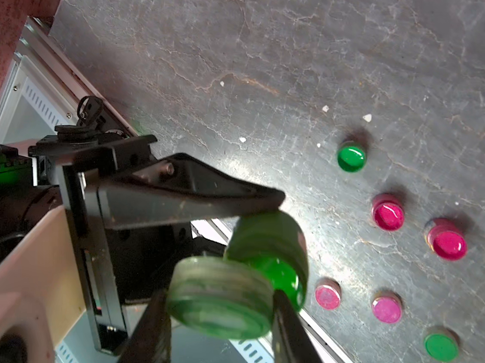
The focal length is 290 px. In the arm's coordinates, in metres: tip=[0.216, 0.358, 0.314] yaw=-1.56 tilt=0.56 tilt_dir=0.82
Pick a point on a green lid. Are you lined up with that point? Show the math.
Green lid: at (219, 296)
Going straight down, the gripper lands at: (223, 310)
Gap right in the picture: about 0.004 m
Gap up in the picture: about 0.012 m
Picture right, in the arm's axes = (cos(yaw), sin(yaw)) = (cos(-1.56), sin(-1.56)) = (0.011, -1.000)
Picture up, in the arm's axes = (-sin(yaw), cos(yaw)) = (1.000, 0.011)
Move = gap right * picture right + gap up * picture up = 0.004 * (0.011, -1.000) + 0.012 * (1.000, 0.011) = (0.012, -0.004) m
Target = tip + move = (0.216, 0.358) + (0.012, -0.004) = (0.228, 0.354) m
Length of the move = sqrt(0.012^2 + (-0.004)^2) = 0.013 m
Lined up (within 0.02 m)? 0.013 < 0.02, so yes
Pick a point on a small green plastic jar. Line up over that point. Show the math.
Small green plastic jar: at (265, 244)
Going straight down, the gripper lands at: (223, 310)
Gap right in the picture: about 0.008 m
Gap up in the picture: about 0.015 m
Picture right, in the arm's axes = (cos(yaw), sin(yaw)) = (cos(-1.56), sin(-1.56)) = (0.011, -1.000)
Picture up, in the arm's axes = (-sin(yaw), cos(yaw)) = (1.000, 0.011)
Move = gap right * picture right + gap up * picture up = 0.008 * (0.011, -1.000) + 0.015 * (1.000, 0.011) = (0.015, -0.008) m
Target = tip + move = (0.216, 0.358) + (0.015, -0.008) = (0.231, 0.350) m
Length of the move = sqrt(0.015^2 + (-0.008)^2) = 0.017 m
Lined up before moving (within 0.02 m)? 0.017 < 0.02, so yes
